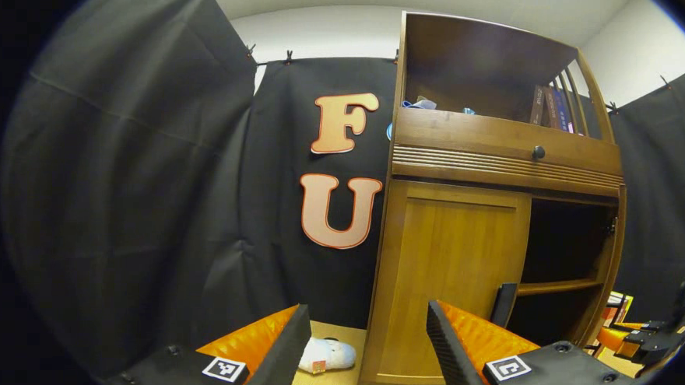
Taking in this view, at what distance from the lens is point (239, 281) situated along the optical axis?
899mm

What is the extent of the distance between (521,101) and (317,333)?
130.3 centimetres

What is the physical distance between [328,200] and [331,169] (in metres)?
0.14

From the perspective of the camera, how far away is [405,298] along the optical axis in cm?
40.8

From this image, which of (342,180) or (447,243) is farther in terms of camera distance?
(342,180)

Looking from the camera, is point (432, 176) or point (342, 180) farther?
point (342, 180)

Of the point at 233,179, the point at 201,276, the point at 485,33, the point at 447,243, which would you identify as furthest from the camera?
the point at 233,179

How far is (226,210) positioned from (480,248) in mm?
874

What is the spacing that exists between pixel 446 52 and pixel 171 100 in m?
0.91

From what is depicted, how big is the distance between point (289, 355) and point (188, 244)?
82.1cm

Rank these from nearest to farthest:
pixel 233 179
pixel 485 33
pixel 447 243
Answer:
pixel 447 243 → pixel 485 33 → pixel 233 179

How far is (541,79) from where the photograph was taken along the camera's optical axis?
1.967 feet

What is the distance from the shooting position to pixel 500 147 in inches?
15.01

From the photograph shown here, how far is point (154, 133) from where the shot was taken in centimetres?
55.3

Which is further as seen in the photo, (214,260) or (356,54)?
(356,54)

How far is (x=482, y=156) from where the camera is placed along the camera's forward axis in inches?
15.26

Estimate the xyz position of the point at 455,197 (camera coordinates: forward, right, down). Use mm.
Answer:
(403, 197, 11)

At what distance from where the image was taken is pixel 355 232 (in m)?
0.93

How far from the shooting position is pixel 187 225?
73.5 cm

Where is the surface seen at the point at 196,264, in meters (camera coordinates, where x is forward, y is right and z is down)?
(0.754, -0.532, 0.291)

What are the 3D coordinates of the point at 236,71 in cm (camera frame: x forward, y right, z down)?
(91.2, -48.1, -60.1)

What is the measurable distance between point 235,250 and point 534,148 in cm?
103.2

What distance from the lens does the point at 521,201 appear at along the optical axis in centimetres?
37.6
